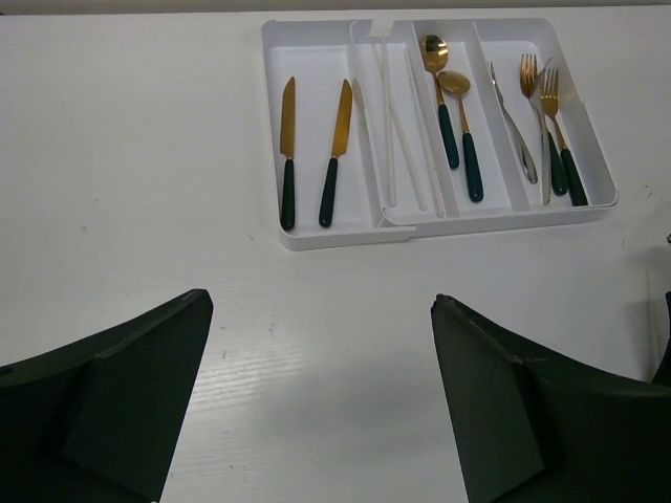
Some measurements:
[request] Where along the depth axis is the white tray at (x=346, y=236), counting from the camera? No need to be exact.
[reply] 41 centimeters
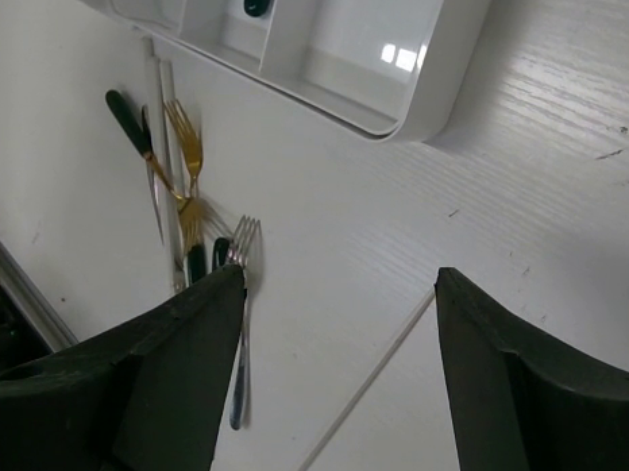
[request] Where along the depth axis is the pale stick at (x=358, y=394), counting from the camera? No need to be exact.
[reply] 33 centimeters
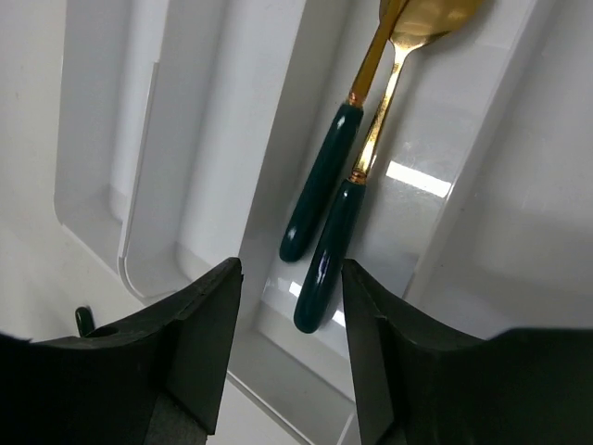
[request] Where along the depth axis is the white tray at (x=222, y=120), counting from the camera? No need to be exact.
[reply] 22 centimeters
